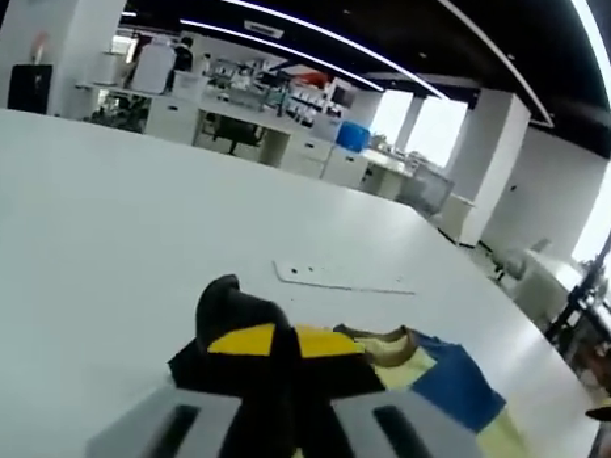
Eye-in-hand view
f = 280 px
Is pixel (47, 196) out past 2 ft from the camera? Return a boolean. False
Find the distance between pixel (470, 389) and pixel (456, 190). No need to be exact. It comes to 15 ft.
How far would I have to move to get from pixel (483, 105) to pixel (91, 114) in a straight line? No need to be exact. approx 18 ft
Is the distance from the camera to pixel (456, 190) greater than the distance to pixel (395, 110)? Return a boolean. False
